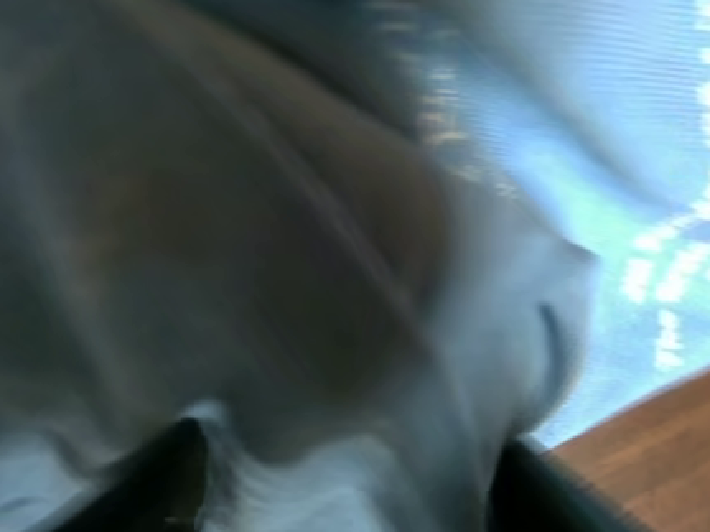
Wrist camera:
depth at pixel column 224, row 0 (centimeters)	8
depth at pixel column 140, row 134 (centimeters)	8
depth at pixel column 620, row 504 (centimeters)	16
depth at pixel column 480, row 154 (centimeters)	9
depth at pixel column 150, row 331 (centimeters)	9
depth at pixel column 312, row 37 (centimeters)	8
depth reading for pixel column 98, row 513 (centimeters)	6
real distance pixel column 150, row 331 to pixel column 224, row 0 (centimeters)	5
